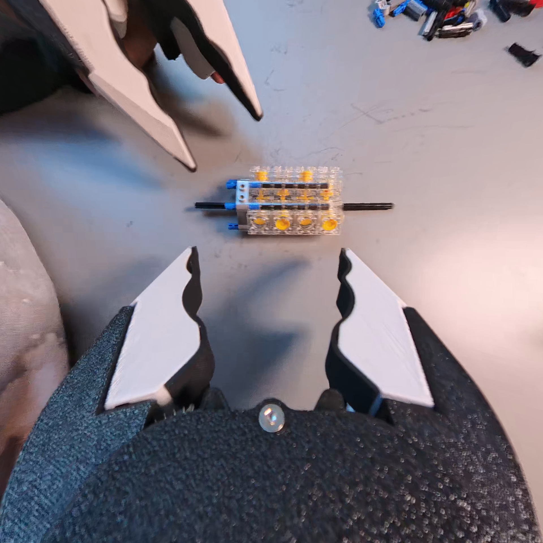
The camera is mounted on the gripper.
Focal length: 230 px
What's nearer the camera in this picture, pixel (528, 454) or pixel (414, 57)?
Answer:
pixel (528, 454)
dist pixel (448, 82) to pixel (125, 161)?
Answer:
28.2 centimetres
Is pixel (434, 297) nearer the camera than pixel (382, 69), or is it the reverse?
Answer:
pixel (434, 297)
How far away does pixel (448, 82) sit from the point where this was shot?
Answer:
19.2 centimetres
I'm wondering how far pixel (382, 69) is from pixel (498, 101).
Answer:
9.8 centimetres
